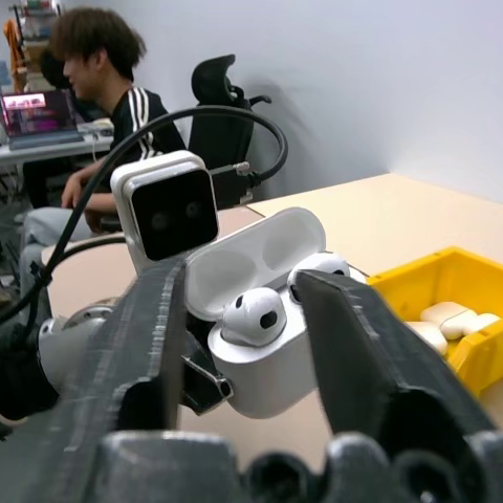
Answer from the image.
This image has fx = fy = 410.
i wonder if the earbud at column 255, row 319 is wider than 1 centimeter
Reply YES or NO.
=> YES.
